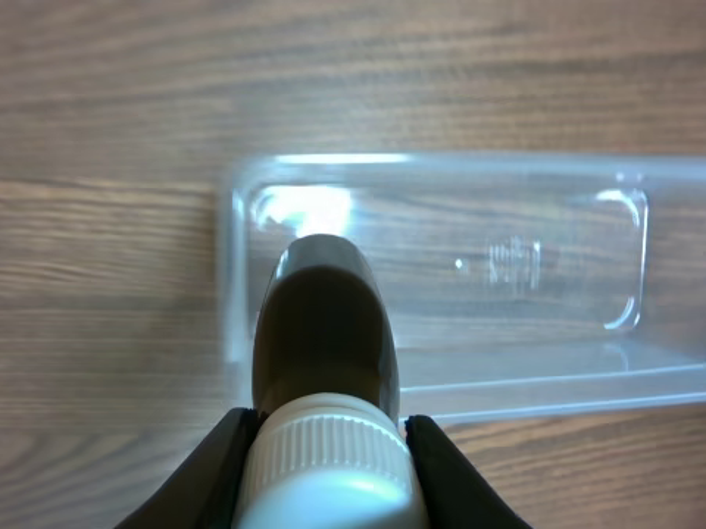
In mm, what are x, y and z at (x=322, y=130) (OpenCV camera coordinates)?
(-20, -87, 309)

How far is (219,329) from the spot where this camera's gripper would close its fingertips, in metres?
0.228

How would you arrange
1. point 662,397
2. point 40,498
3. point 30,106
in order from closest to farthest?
point 30,106
point 40,498
point 662,397

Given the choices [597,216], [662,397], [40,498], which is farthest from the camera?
[662,397]

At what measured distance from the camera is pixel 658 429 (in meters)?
0.394

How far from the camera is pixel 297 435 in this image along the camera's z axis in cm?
7.2

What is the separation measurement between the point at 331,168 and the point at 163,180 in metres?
0.106

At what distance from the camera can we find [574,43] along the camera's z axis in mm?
342

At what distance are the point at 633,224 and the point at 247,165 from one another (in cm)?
28.7

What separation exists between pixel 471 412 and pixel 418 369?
54mm

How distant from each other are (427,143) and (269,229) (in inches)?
4.76

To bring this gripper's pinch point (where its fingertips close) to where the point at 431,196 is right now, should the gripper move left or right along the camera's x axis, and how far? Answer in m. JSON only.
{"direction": "right", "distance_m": 0.059}

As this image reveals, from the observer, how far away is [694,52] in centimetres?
36.3

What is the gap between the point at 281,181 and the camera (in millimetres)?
307

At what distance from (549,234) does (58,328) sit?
338mm

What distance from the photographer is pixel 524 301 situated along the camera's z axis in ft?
1.165

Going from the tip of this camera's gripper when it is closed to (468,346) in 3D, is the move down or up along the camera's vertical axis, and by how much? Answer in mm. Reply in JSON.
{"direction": "down", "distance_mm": 25}

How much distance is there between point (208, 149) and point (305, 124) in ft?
0.209

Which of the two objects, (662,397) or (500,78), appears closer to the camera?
(500,78)

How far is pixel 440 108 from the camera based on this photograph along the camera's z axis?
0.325 metres

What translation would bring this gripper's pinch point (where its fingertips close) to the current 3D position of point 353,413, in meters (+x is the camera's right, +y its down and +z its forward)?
(0.006, -0.010, -0.019)

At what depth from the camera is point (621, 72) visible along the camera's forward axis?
1.155 feet

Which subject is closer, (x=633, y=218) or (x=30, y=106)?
(x=30, y=106)

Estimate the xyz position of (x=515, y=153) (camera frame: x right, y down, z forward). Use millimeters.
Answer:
(113, -78, 340)

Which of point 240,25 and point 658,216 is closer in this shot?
point 240,25

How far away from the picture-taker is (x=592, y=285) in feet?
1.199

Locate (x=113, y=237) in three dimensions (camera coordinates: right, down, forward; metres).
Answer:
(-0.148, -0.017, 0.288)
